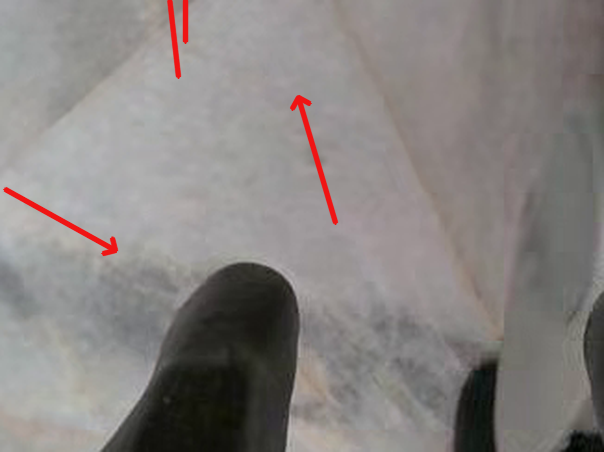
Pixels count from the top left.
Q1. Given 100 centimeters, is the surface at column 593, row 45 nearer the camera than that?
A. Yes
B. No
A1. A

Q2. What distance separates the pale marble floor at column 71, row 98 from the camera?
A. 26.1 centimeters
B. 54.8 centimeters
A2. B

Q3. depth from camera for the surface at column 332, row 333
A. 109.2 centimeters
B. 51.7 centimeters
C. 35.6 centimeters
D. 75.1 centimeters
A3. B

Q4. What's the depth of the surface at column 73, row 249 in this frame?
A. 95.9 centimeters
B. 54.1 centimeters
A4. B

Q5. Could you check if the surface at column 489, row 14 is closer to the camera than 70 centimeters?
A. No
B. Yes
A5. B

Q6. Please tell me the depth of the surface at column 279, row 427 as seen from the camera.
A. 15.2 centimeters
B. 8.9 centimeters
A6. B

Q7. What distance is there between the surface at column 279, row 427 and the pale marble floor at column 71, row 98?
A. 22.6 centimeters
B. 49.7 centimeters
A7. B

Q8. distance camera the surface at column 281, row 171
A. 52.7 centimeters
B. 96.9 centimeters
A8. A

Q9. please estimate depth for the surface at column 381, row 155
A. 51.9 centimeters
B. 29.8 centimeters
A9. A

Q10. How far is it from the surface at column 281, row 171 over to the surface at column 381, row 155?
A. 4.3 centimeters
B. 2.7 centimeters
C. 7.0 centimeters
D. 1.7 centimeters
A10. C

